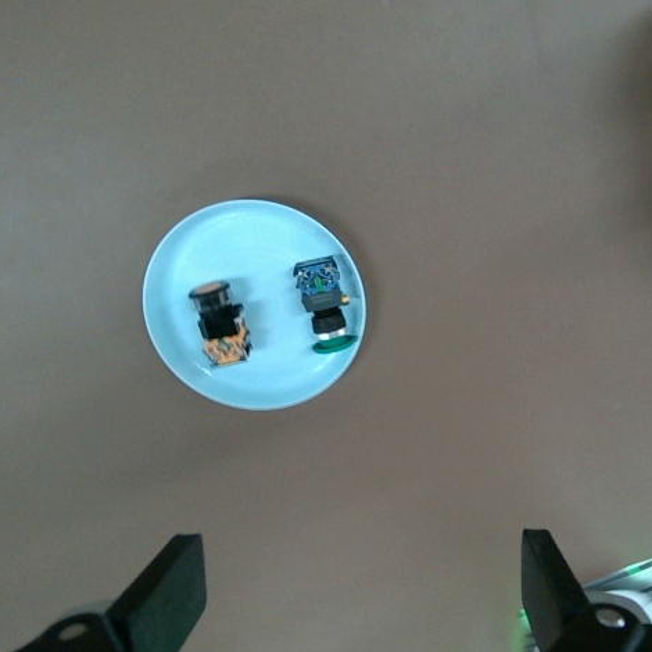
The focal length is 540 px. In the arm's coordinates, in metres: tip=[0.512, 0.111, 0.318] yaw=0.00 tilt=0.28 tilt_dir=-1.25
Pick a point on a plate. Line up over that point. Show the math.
Plate: at (246, 243)
Spot straight below the gripper: (352, 283)
Error right in the image ≈ -0.087 m
Error up in the image ≈ 0.037 m
Image right, in the arm's axes = (cos(yaw), sin(yaw)) = (cos(0.00), sin(0.00)) = (1.000, 0.000)
Image up, in the arm's axes = (-sin(yaw), cos(yaw)) = (0.000, 1.000)
Move = error right × image right + error up × image up = -0.087 × (1.000, 0.000) + 0.037 × (0.000, 1.000) = (-0.087, 0.037) m
New position = tip + move = (0.512, 0.111) + (-0.087, 0.037) = (0.425, 0.148) m
Distance to move = √((-0.087)² + 0.037²) = 0.095 m
Lined up already (within 0.02 m)? 0.095 ≥ 0.02, so no
